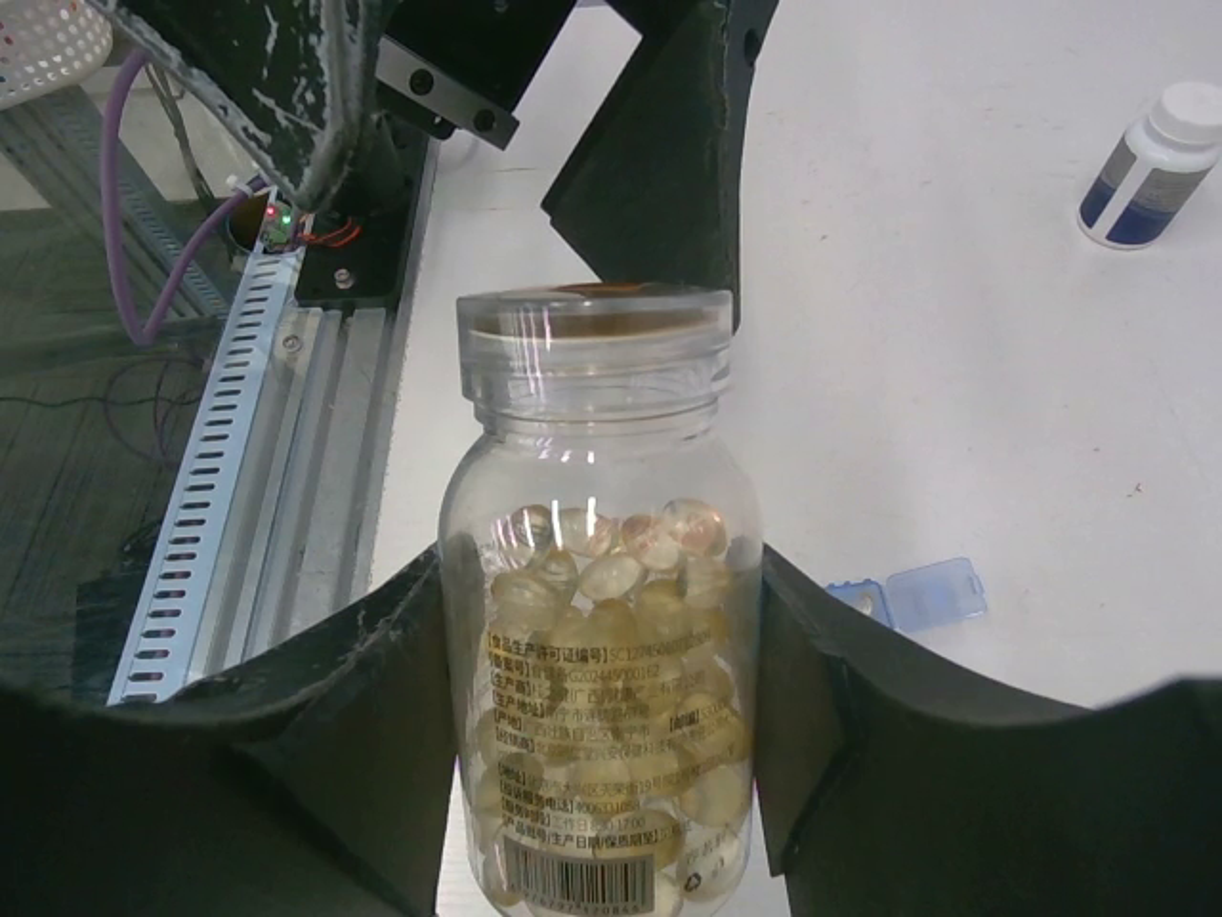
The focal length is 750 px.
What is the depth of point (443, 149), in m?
0.56
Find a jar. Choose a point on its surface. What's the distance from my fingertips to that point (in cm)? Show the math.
Where the fingertips would meet: at (606, 552), depth ≈ 14.9 cm
Jar: at (600, 543), depth ≈ 9.7 cm
Forward = object depth − fingertip depth = 9.7 − 14.9 = -5.2 cm
Right of the fingertips ≈ 0.0 cm
Down from the fingertips ≈ -0.7 cm
Straight-line distance = √(forward² + right² + down²) = √((-5.2)² + 0.0² + (-0.7)²) = 5.2 cm
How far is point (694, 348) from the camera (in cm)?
9.7
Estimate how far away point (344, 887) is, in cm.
8.0
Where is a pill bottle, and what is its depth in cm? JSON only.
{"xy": [1169, 148], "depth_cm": 42.1}
